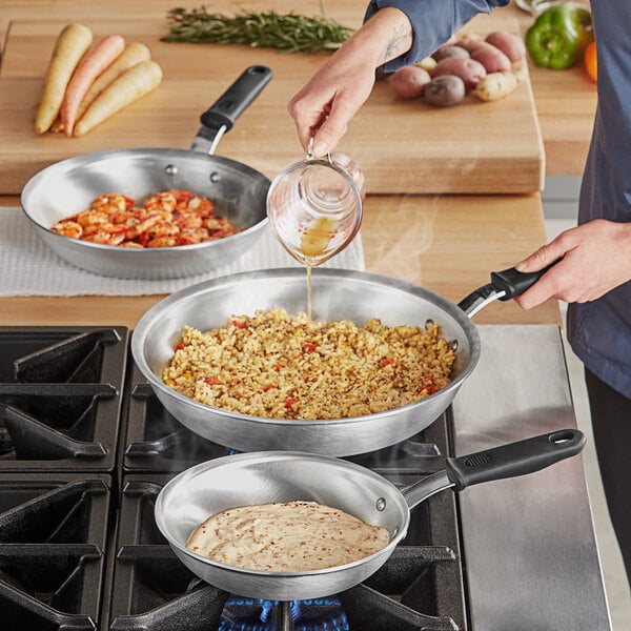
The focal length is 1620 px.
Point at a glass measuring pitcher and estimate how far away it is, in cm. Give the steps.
Pixel: (317, 206)
Edge pixels: (296, 258), (339, 154)
Span in the image = √((339 − 296)² + (258 − 154)²) = 113 px
True span ≈ 10.7 cm
Depth = focal length × true span / span in the image = 1620 × 10.7 / 113 = 153.4 cm
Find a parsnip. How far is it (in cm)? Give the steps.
Pixel: (61, 72)
Edge pixels: (38, 133), (80, 24)
Span in the image = √((80 − 38)² + (133 − 24)²) = 117 px
True span ≈ 13.6 cm
Depth = focal length × true span / span in the image = 1620 × 13.6 / 117 = 188.3 cm
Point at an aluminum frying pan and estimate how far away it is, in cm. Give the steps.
Pixel: (331, 492)
Edge pixels: (164, 533), (581, 448)
Span in the image = √((581 − 164)² + (533 − 448)²) = 426 px
True span ≈ 34.1 cm
Depth = focal length × true span / span in the image = 1620 × 34.1 / 426 = 129.7 cm
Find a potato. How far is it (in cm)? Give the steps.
Pixel: (461, 69)
Edge pixels: (436, 64), (485, 75)
Span in the image = √((485 − 436)² + (75 − 64)²) = 50 px
True span ≈ 5.8 cm
Depth = focal length × true span / span in the image = 1620 × 5.8 / 50 = 187.9 cm
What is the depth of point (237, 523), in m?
1.295
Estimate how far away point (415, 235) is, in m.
1.732
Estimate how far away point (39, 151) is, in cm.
181.6
